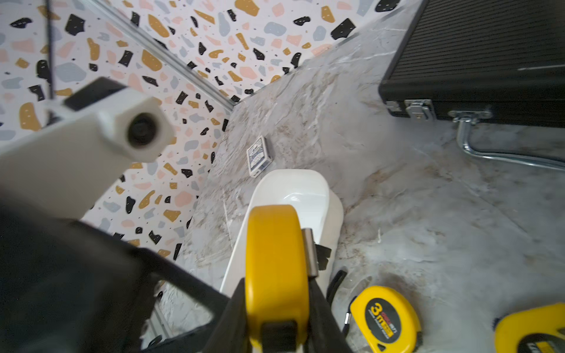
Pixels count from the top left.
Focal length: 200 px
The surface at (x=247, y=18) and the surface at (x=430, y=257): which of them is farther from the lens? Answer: the surface at (x=247, y=18)
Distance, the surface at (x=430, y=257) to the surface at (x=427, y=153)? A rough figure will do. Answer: 12 cm
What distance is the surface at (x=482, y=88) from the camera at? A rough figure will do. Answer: 18 cm
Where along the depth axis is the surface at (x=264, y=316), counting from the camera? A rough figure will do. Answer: 7 cm
